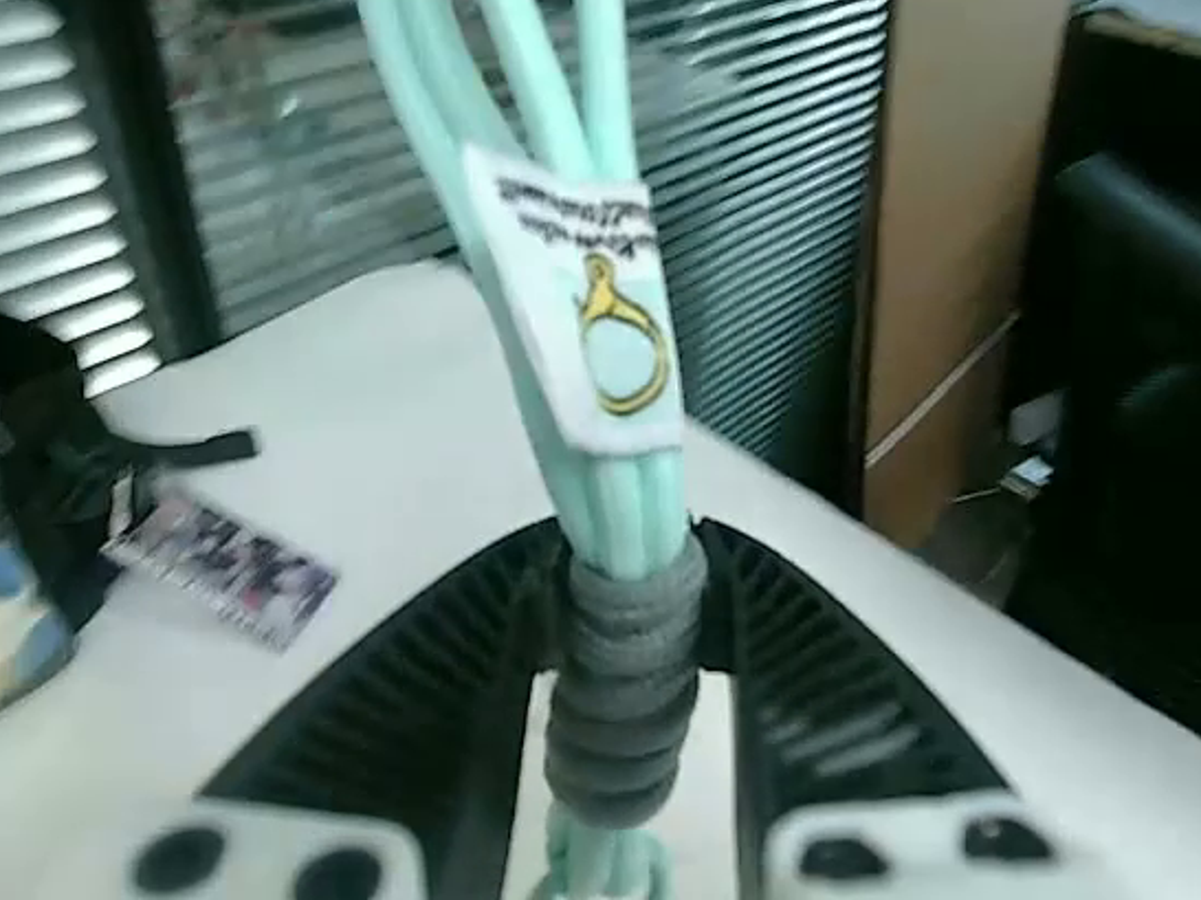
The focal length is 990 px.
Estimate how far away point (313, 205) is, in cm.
69.0
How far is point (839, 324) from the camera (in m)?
1.27
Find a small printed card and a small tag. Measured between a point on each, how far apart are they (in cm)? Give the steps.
Small printed card: at (249, 579), depth ~ 48.9 cm
Small tag: at (573, 245), depth ~ 10.9 cm
Offset across the image ~ 22.7 cm
Depth offset = 48.9 - 10.9 = 38.0 cm
Straight-line distance = sqrt(offset across the image**2 + depth offset**2) = sqrt(22.7**2 + 38.0**2) = 44.3 cm
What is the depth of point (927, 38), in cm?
98.7
